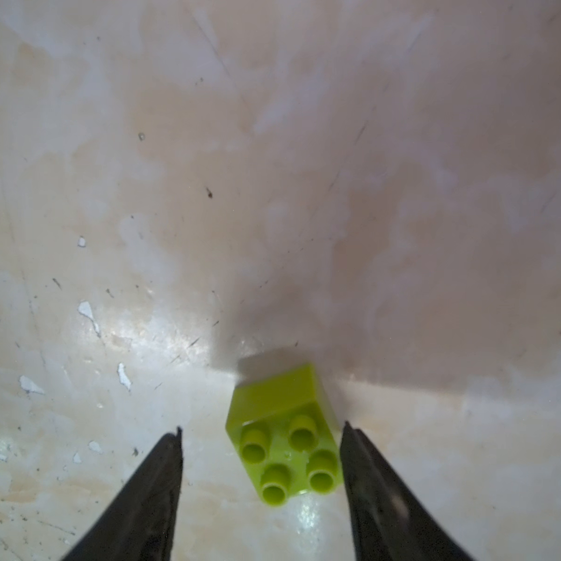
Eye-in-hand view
> Estimate depth: the top lime green square brick.
a. 0.10 metres b. 0.06 metres
a
